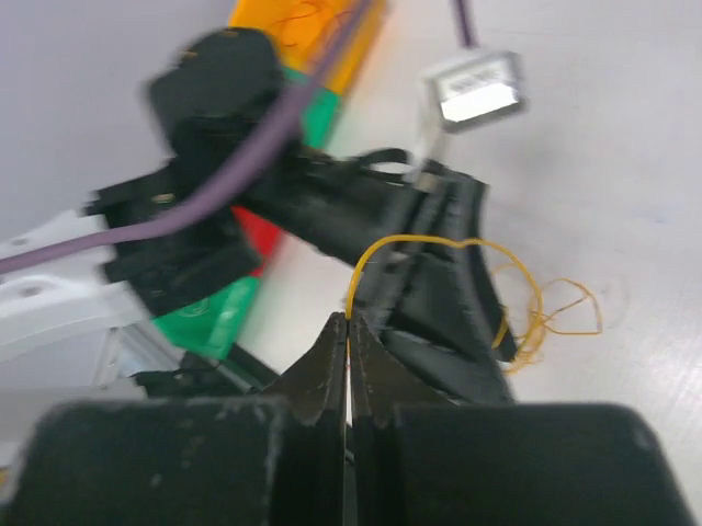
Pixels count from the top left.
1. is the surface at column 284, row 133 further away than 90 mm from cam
Yes
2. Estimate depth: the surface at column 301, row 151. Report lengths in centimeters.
23.3
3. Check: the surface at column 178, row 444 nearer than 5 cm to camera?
Yes
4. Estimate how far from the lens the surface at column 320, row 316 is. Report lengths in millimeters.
510
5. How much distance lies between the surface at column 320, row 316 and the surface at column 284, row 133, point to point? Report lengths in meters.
0.333
